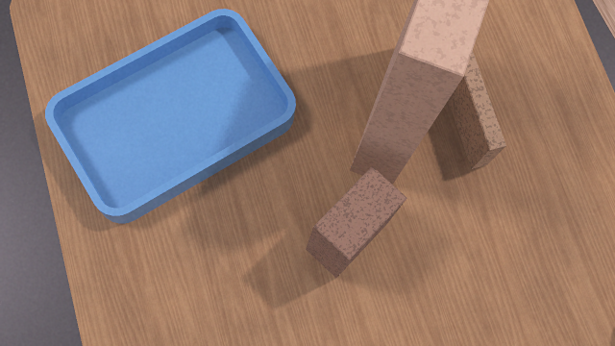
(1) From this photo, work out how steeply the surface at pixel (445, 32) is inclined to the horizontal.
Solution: 0 degrees
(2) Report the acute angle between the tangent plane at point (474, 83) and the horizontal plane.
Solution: 1 degree
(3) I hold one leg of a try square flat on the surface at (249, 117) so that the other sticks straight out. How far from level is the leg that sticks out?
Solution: 90 degrees
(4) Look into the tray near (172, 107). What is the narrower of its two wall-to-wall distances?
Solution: 0.09 m
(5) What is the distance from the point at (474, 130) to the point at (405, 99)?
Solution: 0.15 m
